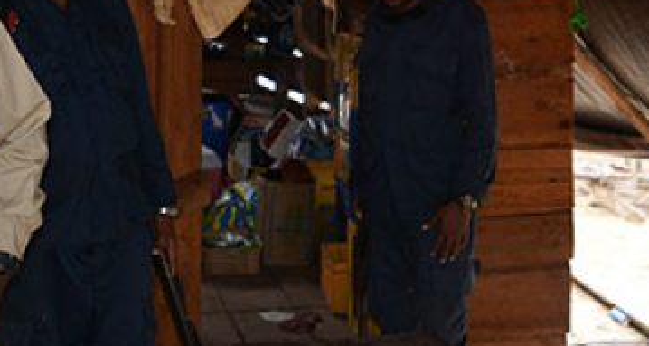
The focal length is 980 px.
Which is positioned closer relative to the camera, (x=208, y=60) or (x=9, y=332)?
(x=9, y=332)

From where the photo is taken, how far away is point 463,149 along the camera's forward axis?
12.2 ft

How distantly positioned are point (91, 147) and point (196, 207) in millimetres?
1401

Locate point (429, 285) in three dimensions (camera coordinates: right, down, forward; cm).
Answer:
(38, 41, 373)

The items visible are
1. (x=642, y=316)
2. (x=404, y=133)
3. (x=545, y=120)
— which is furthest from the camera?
(x=642, y=316)

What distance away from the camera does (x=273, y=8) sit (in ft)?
32.5

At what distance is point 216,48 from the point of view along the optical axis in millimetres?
10968

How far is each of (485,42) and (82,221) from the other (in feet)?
5.41

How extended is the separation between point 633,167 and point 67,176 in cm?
1042

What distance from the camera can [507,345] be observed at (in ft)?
16.4

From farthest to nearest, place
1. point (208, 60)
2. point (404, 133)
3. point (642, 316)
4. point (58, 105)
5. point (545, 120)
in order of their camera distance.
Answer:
1. point (208, 60)
2. point (642, 316)
3. point (545, 120)
4. point (404, 133)
5. point (58, 105)

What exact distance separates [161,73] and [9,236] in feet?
6.84

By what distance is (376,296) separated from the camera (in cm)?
386

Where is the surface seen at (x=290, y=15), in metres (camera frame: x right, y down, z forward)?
(-0.34, -1.55, 9.69)

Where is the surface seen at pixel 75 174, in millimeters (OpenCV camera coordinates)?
(-731, 6, 2830)

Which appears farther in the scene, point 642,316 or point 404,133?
point 642,316

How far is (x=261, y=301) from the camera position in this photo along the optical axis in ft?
21.3

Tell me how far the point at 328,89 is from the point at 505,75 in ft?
13.4

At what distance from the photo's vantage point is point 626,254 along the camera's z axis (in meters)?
10.1

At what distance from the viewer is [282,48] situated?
10385 mm

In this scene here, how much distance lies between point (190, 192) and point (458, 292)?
120 centimetres

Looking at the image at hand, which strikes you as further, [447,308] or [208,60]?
[208,60]

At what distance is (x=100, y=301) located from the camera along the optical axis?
116 inches
